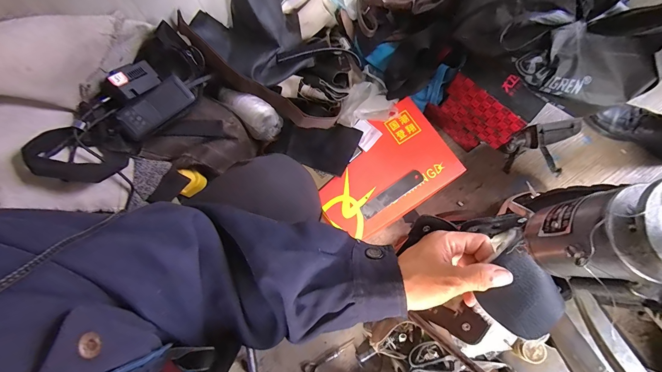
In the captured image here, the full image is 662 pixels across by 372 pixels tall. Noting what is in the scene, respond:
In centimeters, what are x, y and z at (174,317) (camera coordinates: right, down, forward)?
(-12.9, 10.9, 24.8)

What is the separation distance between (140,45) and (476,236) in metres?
0.656

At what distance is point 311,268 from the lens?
0.287 m

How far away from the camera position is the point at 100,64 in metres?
0.493

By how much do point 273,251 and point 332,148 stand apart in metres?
0.404

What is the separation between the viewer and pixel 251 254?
0.278m

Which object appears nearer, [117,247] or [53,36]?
[117,247]

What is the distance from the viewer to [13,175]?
424mm

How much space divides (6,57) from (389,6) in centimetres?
59.4

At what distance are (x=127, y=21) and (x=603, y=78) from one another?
2.519 feet

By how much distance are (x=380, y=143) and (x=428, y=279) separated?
42.3 centimetres

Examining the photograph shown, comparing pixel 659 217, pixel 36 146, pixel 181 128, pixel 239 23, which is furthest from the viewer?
pixel 239 23

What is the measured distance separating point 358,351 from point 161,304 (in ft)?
1.869

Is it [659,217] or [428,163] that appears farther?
[428,163]

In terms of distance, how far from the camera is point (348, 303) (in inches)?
11.73

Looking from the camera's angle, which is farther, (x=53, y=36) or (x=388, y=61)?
(x=388, y=61)

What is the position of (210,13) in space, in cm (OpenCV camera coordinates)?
(-24.2, -34.8, 60.2)

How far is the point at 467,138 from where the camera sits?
74.7 centimetres

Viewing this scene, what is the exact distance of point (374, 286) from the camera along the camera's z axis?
29.9 centimetres

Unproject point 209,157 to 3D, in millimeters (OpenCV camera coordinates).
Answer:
(-242, -57, 598)

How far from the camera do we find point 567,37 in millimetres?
435

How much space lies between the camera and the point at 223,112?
603mm

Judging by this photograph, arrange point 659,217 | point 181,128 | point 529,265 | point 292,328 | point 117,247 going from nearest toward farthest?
point 659,217 → point 117,247 → point 292,328 → point 529,265 → point 181,128
